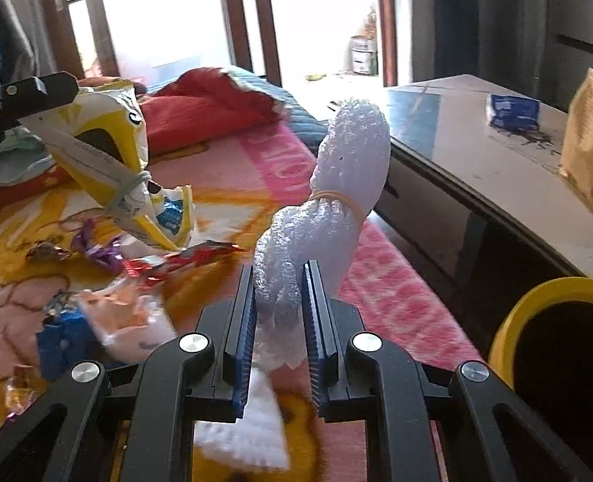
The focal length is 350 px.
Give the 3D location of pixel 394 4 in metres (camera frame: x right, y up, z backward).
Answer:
(0.547, 1.233, -1.514)

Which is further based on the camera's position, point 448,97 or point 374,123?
point 448,97

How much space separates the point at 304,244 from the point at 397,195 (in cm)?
79.8

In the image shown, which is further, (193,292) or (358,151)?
(193,292)

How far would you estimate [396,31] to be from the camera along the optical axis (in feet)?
5.265

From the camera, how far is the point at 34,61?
2.796ft

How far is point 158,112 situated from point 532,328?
62.0 cm

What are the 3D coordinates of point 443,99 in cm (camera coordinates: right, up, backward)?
(47.3, 43.3, -98.2)

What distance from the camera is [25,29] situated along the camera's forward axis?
806mm

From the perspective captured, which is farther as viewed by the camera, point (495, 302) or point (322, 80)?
point (322, 80)

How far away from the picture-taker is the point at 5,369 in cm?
22.0

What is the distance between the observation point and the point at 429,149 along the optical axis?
0.734 m

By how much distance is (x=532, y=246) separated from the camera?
0.492m

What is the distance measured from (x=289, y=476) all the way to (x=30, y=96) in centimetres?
24.3

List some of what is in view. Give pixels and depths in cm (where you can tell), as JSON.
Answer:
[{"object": "yellow bag", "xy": [105, 167], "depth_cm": 15.3}, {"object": "yellow bin", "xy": [533, 305], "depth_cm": 29.6}, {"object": "white foam net", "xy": [333, 207]}]

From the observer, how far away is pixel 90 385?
62 mm

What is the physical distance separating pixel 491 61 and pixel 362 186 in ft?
7.122

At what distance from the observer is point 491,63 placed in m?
1.692
